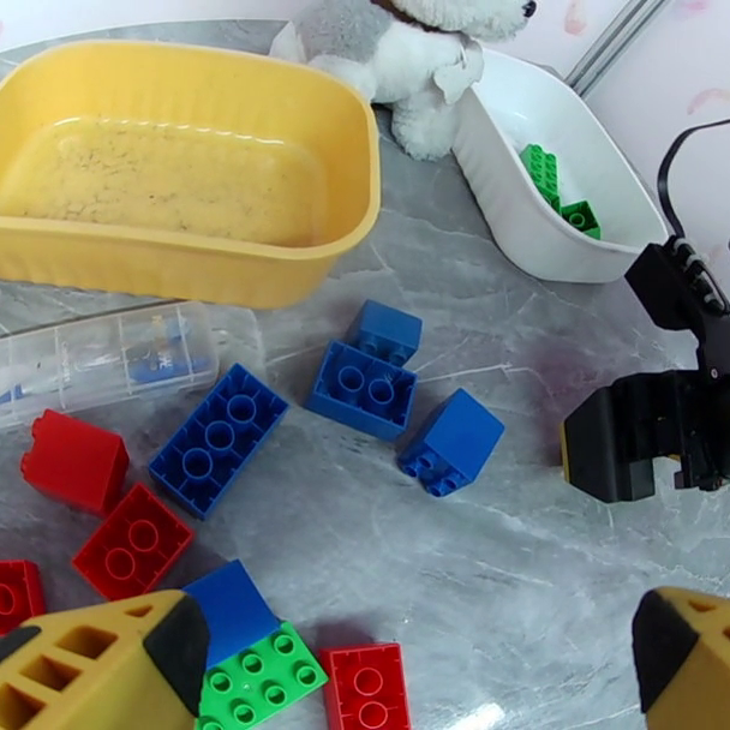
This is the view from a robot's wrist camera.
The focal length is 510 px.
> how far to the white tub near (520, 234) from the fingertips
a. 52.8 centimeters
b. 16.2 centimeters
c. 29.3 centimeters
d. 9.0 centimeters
c
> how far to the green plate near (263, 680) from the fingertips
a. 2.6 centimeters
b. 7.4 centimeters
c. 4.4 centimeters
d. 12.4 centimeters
d
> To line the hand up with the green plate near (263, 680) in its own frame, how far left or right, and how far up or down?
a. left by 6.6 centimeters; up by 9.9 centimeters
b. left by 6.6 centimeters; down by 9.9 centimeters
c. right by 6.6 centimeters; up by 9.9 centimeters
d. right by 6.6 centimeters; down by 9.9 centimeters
b
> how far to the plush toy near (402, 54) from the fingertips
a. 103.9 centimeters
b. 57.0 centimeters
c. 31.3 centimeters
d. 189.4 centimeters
c
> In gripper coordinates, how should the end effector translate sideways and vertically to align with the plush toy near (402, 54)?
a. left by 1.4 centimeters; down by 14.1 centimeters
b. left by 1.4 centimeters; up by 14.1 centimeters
b
